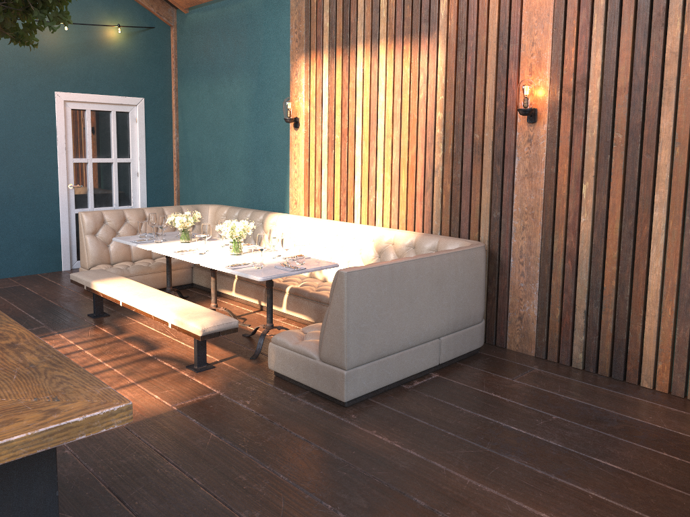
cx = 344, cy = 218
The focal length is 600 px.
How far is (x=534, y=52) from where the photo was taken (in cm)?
444

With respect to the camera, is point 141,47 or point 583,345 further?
point 141,47

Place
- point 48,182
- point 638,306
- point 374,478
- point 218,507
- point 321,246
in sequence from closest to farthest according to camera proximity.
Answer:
point 218,507 → point 374,478 → point 638,306 → point 321,246 → point 48,182

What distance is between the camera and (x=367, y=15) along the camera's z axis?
18.3ft

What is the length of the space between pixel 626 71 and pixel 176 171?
20.1ft

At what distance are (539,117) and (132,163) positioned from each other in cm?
558

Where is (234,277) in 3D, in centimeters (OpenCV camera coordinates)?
(-113, 61, 609)

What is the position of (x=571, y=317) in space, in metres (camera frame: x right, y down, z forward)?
(1.66, 0.73, 4.37)

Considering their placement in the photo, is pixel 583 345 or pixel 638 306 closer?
pixel 638 306

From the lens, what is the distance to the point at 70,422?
50.0 inches

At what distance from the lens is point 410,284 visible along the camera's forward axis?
13.0 feet

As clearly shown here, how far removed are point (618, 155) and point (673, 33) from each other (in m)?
0.82

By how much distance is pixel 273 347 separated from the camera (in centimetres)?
407

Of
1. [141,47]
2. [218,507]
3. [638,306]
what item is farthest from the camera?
[141,47]

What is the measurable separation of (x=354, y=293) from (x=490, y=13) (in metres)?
2.56

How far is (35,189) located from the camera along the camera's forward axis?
23.5 ft

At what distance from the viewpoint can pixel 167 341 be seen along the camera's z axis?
4837 millimetres

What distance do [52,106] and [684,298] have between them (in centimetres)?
690

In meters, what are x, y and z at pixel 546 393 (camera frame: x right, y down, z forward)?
(1.32, 1.15, 3.91)

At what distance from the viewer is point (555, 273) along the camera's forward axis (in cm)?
443

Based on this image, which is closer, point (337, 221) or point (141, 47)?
point (337, 221)

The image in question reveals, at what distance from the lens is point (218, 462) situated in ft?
9.86

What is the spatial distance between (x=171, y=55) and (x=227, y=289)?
12.5 ft
